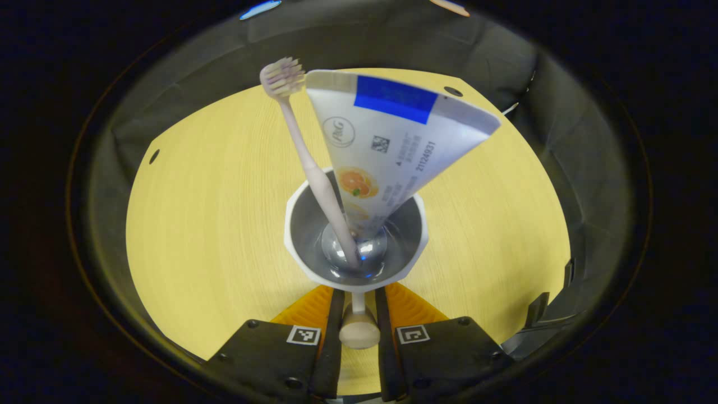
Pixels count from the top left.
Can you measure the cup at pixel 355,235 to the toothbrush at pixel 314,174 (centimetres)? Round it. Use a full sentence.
A straight line from the cup at pixel 355,235 to the toothbrush at pixel 314,174 would be 6 cm long.
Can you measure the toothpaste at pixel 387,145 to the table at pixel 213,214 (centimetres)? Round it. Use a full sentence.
A straight line from the toothpaste at pixel 387,145 to the table at pixel 213,214 would be 28 cm long.
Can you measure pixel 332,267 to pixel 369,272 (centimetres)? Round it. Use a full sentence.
A straight line from pixel 332,267 to pixel 369,272 would be 3 cm long.
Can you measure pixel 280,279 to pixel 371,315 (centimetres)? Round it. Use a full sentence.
A straight line from pixel 280,279 to pixel 371,315 would be 14 cm long.
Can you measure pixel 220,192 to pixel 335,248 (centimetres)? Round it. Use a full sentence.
A straight line from pixel 220,192 to pixel 335,248 would be 22 cm long.
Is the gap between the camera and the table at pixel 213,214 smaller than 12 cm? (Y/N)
N.
